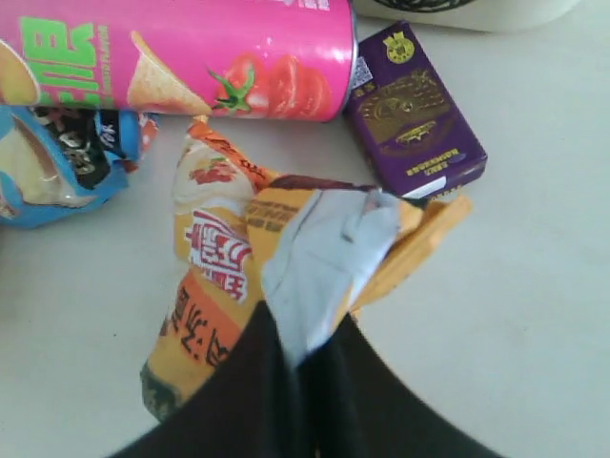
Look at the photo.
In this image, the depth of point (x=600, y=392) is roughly 21 centimeters.
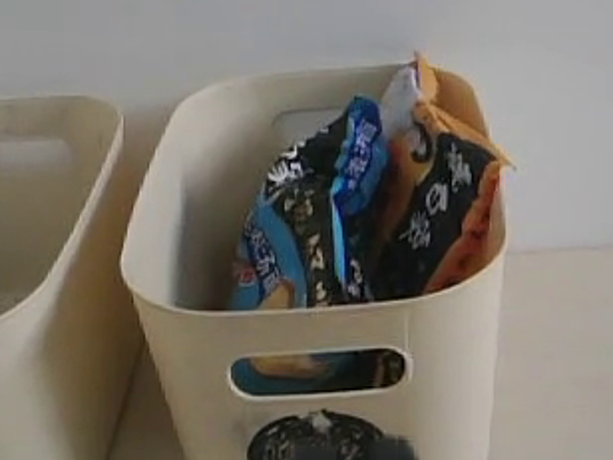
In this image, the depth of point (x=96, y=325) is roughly 51 centimeters.
